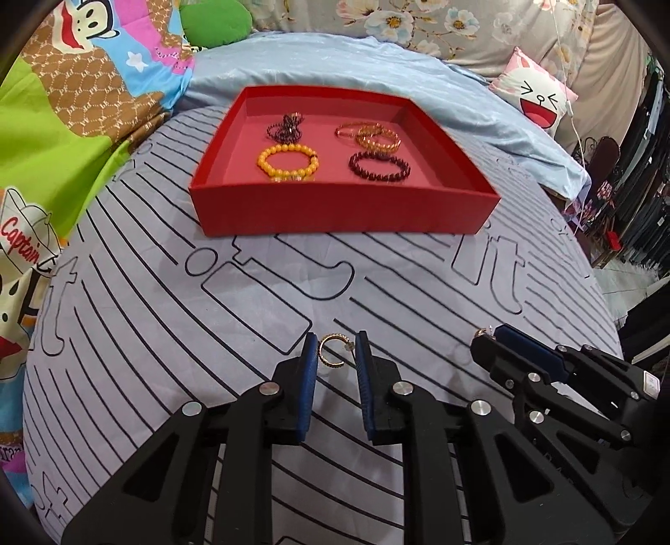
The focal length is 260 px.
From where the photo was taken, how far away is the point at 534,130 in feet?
1.891

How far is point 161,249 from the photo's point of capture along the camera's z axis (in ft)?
0.548

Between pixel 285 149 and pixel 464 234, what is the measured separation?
0.203 metres

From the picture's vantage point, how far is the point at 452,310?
17.4 cm

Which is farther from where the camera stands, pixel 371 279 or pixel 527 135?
pixel 527 135

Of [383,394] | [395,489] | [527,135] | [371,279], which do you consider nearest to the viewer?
[383,394]

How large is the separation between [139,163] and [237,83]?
0.264 metres

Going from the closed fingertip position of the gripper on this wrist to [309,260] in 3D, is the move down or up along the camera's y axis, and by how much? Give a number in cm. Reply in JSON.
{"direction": "up", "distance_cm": 4.3}

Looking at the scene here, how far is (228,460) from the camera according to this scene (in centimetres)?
4.6

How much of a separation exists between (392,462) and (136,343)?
0.173 m

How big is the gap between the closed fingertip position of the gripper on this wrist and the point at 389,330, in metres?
0.046

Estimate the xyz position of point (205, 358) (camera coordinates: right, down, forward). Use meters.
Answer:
(-0.077, 0.051, 0.133)

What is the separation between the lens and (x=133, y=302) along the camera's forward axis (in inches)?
5.55

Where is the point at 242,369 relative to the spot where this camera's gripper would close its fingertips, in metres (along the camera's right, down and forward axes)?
(-0.053, 0.021, 0.003)

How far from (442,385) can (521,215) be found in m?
0.253

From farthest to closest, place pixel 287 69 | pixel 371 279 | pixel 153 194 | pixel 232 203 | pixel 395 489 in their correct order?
pixel 287 69 → pixel 153 194 → pixel 371 279 → pixel 232 203 → pixel 395 489

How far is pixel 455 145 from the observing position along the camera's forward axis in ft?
0.751

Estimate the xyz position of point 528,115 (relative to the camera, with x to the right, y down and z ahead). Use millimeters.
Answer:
(845, -685, 724)

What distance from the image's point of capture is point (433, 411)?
6.5 centimetres

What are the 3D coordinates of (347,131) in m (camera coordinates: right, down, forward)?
(0.017, -0.185, 0.302)

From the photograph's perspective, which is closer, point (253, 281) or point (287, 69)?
point (253, 281)

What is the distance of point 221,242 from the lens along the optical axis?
18.0 centimetres

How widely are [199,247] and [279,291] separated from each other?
0.074 m

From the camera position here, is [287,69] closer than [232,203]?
No

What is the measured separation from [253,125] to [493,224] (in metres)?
0.315

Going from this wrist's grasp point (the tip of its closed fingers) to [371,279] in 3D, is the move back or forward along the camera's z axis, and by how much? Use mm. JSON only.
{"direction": "forward", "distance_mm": 48}

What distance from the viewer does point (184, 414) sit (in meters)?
0.060
